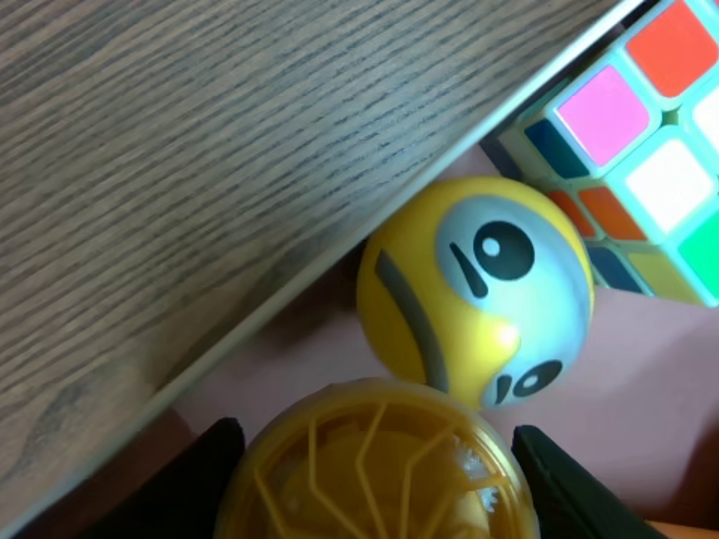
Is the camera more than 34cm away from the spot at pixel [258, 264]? no
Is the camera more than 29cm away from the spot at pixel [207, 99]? no
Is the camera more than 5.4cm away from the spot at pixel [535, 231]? yes
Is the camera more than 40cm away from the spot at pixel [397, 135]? no
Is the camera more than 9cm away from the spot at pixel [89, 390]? yes
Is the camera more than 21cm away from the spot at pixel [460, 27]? no
